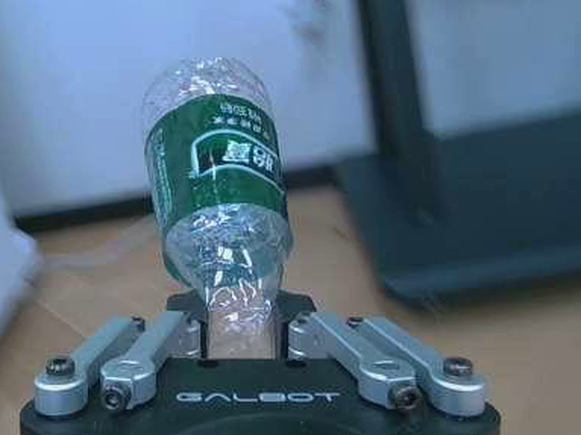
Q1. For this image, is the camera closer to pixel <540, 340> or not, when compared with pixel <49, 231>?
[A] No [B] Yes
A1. B

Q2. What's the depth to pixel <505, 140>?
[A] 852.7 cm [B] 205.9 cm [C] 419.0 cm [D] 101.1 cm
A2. D

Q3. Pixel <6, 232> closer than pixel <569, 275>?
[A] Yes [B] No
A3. B

